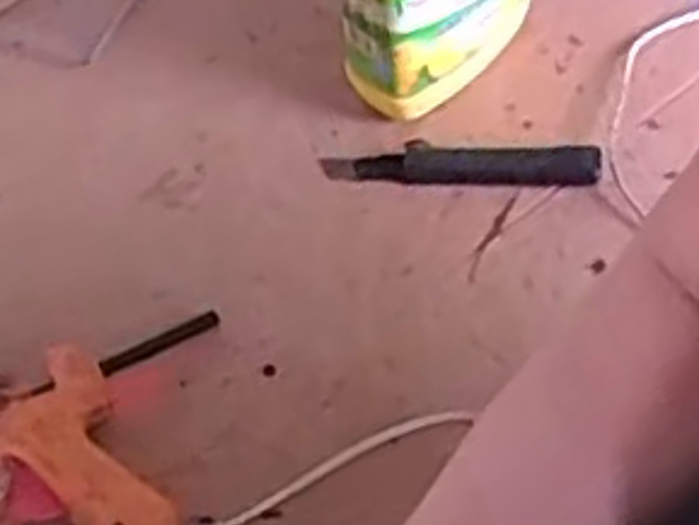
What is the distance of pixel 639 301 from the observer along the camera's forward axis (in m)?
0.426

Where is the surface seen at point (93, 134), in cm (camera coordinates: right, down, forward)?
(-18.6, -9.4, 98.7)

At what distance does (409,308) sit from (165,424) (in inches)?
6.84

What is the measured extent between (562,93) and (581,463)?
1.997 feet

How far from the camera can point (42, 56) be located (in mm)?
1034

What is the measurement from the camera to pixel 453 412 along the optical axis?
84.4 centimetres

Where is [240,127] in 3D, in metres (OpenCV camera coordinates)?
(-0.079, -0.099, 0.982)

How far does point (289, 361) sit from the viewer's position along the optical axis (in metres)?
0.875

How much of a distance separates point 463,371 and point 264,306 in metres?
0.139

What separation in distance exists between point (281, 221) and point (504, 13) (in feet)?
0.719

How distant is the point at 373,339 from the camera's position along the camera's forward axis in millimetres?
878

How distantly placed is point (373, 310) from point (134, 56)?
0.938 feet

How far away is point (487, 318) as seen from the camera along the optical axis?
34.72 inches

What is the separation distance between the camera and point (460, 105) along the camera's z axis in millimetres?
972

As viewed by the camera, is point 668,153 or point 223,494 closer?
point 223,494

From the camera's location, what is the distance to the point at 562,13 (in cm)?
100.4

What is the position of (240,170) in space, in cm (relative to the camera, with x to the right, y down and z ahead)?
(-7.7, -6.6, 96.1)

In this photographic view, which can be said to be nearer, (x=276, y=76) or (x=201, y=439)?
(x=201, y=439)

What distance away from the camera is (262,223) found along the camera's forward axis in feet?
3.069

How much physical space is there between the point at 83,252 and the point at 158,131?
109 millimetres
